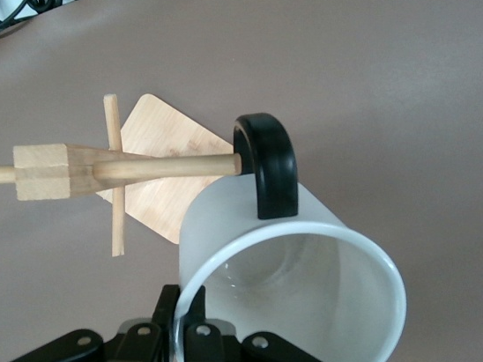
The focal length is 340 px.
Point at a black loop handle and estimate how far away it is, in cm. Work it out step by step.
Position in the image: (263, 144)
Edge pixels: (251, 115), (285, 216)
Size in the image = √((285 − 251)² + (216 − 115)²) = 107 px
Real size ≈ 4.4 cm
Depth = focal length × real size / size in the image = 340 × 4.4 / 107 = 14.0 cm
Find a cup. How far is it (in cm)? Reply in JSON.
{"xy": [301, 278], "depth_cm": 21.2}
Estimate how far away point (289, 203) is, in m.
0.130
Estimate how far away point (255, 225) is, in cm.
13.2
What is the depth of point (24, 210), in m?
0.505
